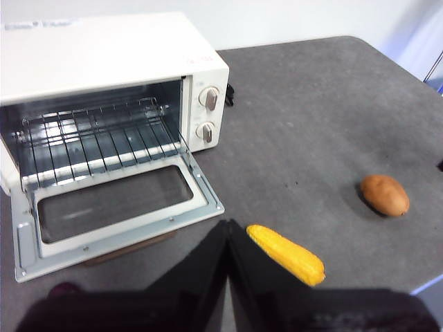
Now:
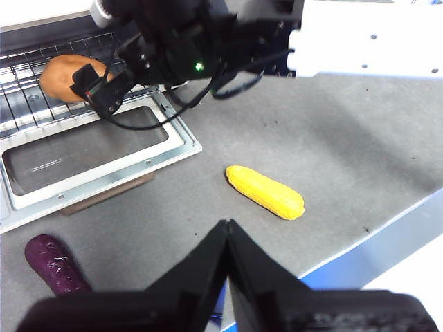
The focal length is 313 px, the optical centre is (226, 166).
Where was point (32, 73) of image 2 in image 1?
[76, 129]
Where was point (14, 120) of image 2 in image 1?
[54, 171]
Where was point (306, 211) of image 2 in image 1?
[326, 278]
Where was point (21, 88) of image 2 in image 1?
[64, 142]
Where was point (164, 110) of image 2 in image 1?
[191, 170]
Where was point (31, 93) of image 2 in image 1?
[72, 147]
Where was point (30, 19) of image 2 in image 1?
[82, 87]
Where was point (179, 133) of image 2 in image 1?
[203, 192]
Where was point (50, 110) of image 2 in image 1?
[88, 163]
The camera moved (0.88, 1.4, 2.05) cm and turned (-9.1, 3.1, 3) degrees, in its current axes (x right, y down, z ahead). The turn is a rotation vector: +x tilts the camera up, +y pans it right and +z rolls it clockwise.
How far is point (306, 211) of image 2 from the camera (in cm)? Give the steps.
Match in image 1: (326, 278)
Lens distortion: small
Corrected for the turn = (326, 278) rotated by (9.1, -3.1, -3) degrees = (308, 219)
Parallax in y = 219 - 211 = 8 px, too small to triangulate
Depth by eye ≈ 50.5 cm
